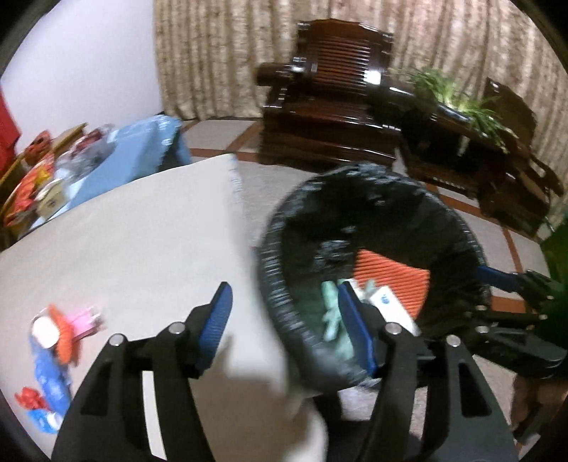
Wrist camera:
Query: For this image, is the table at (124, 256) less than 5 inches away from the camera? Yes or no?
Result: No
Query: Which would the camera see as farther away: the point at (277, 347) or the point at (402, 217)?
Result: The point at (402, 217)
Query: Compare the depth of the point at (352, 235) and the point at (383, 65). Which is farther?
Result: The point at (383, 65)
Query: What depth does the camera see the point at (141, 93) at? Answer in inches. Roughly is fine.
Result: 60 inches
Query: Distance, the point at (327, 153) to the table at (124, 256)? Answer in inches. Roughly is fine.
Result: 43 inches
